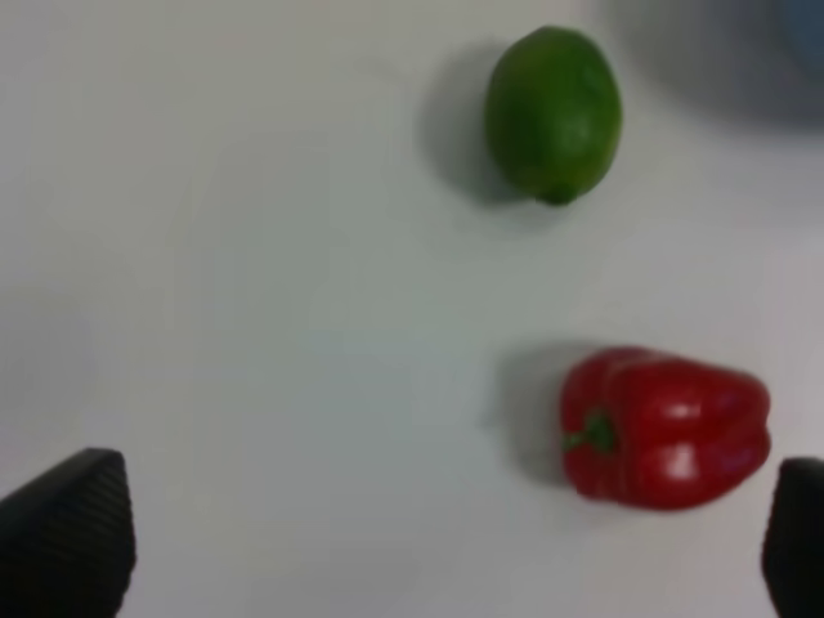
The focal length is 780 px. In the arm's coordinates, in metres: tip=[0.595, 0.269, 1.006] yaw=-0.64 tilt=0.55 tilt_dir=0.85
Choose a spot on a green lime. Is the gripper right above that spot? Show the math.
Green lime: pixel (554, 112)
Spot straight below the gripper: (398, 453)
Offset right in the picture: about 0.063 m
Offset up in the picture: about 0.140 m
Picture right, in the arm's axes = (cos(yaw), sin(yaw)) = (cos(-0.64), sin(-0.64)) = (0.802, -0.597)
Picture up, in the arm's axes = (-sin(yaw), cos(yaw)) = (0.597, 0.802)
Move = offset right * picture right + offset up * picture up = 0.063 * (0.802, -0.597) + 0.140 * (0.597, 0.802) = (0.134, 0.075) m
Goal = tip + move = (0.595, 0.269) + (0.134, 0.075) = (0.729, 0.344) m
Length of the move = sqrt(0.134^2 + 0.075^2) = 0.154 m
Lined up (within 0.02 m)? 0.154 >= 0.02, so no
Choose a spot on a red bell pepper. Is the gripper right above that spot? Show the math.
Red bell pepper: pixel (664, 430)
Spot straight below the gripper: (398, 453)
Offset right in the picture: about 0.105 m
Offset up in the picture: about 0.010 m
Picture right, in the arm's axes = (cos(yaw), sin(yaw)) = (cos(-0.64), sin(-0.64)) = (0.802, -0.597)
Picture up, in the arm's axes = (-sin(yaw), cos(yaw)) = (0.597, 0.802)
Move = offset right * picture right + offset up * picture up = 0.105 * (0.802, -0.597) + 0.010 * (0.597, 0.802) = (0.090, -0.055) m
Goal = tip + move = (0.595, 0.269) + (0.090, -0.055) = (0.685, 0.214) m
Length of the move = sqrt(0.090^2 + (-0.055)^2) = 0.105 m
Lined up (within 0.02 m)? 0.105 >= 0.02, so no
